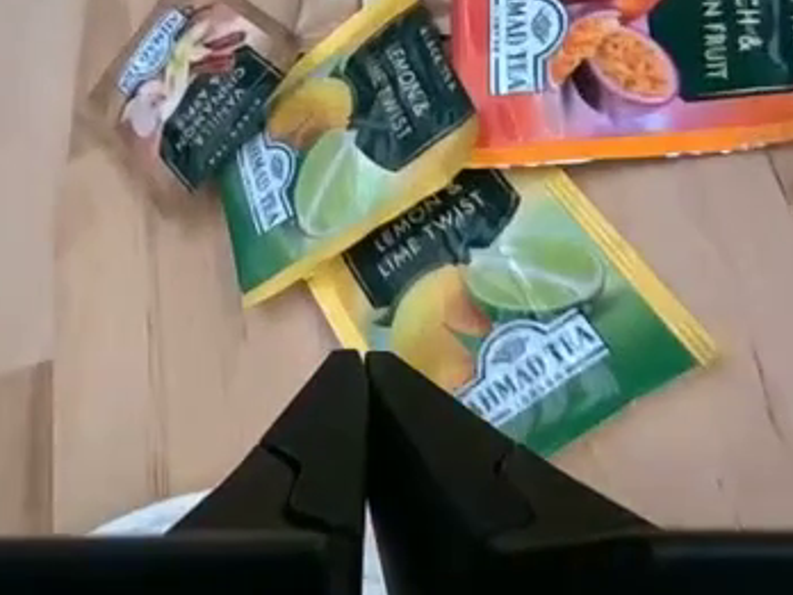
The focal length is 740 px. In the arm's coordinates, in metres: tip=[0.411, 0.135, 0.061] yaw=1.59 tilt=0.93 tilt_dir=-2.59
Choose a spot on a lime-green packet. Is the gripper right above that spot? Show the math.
Lime-green packet: at (513, 304)
Spot straight below the gripper: (512, 433)
Gap right in the picture ≈ 0.005 m
Gap up in the picture ≈ 0.026 m
Picture right, in the arm's axes = (cos(yaw), sin(yaw)) = (cos(1.59), sin(1.59)) = (-0.019, 1.000)
Picture up, in the arm's axes = (-sin(yaw), cos(yaw)) = (-1.000, -0.019)
Move = gap right * picture right + gap up * picture up = 0.005 * (-0.019, 1.000) + 0.026 * (-1.000, -0.019) = (-0.026, 0.005) m
New position = tip + move = (0.411, 0.135) + (-0.026, 0.005) = (0.385, 0.140) m
Distance to move = sqrt((-0.026)^2 + 0.005^2) = 0.026 m
Lined up (within 0.02 m)? 0.026 >= 0.02, so no
